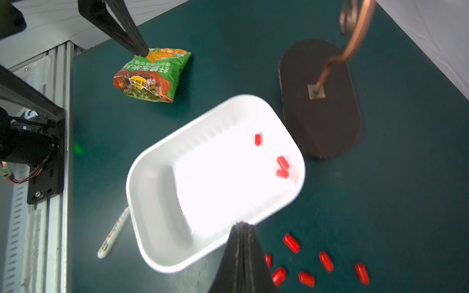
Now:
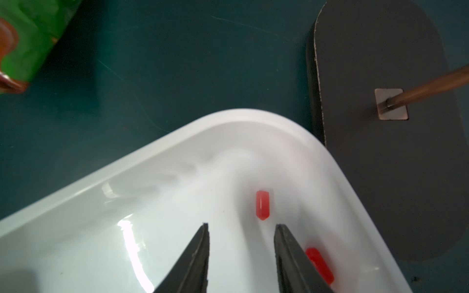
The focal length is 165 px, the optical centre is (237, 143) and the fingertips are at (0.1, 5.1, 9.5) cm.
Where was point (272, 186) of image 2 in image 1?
[262, 132]
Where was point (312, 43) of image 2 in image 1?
[277, 70]
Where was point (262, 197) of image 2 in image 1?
[257, 136]
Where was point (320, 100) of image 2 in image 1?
[281, 94]
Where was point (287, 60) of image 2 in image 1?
[270, 78]
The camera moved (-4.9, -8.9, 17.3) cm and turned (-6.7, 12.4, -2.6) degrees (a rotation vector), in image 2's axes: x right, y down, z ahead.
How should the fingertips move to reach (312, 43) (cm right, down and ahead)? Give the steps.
Same point in image 1: (277, 70)
Lens distortion: small
With the camera's turn undone = (277, 70) rotated by (6.7, -12.4, 2.6) degrees = (246, 49)
Shift in x = 246 - 312 = -66 px
Pixels from centre = 246 - 237 = 9 px
Depth = (focal length · move right - pixels from centre · move ahead) / shift = (165 · (-4.9) - 9 · 17.3) / (-66) = (-808.5 - 155.7) / (-66) = -964.2 / (-66) = 14.6 cm
Right of the camera ≈ 6.6 cm
Down from the camera ≈ -8.3 cm
Offset = (right, down, depth) - fingertips = (6.6, -8.3, 14.6) - (0.1, 5.1, 9.5) = (6.5, -13.4, 5.1) cm
Would closing now pinch that exact spot? no
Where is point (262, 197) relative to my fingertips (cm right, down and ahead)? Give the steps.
Same point in image 1: (257, 136)
Lens distortion: small
With the camera's turn undone = (257, 136) rotated by (6.7, -12.4, 2.6) degrees = (222, 117)
Shift in y = 117 - 197 = -80 px
Pixels from centre = 117 - 143 = -26 px
Depth = (focal length · move down - pixels from centre · move ahead) / shift = (165 · (-8.9) - (-26) · 17.3) / (-80) = (-1468.5 - (-449.8)) / (-80) = -1018.7 / (-80) = 12.7 cm
Right of the camera ≈ 1.9 cm
Down from the camera ≈ 3.9 cm
Offset = (right, down, depth) - fingertips = (1.9, 3.9, 12.7) - (0.1, 5.1, 9.5) = (1.8, -1.2, 3.2) cm
Would closing now pinch that exact spot? no
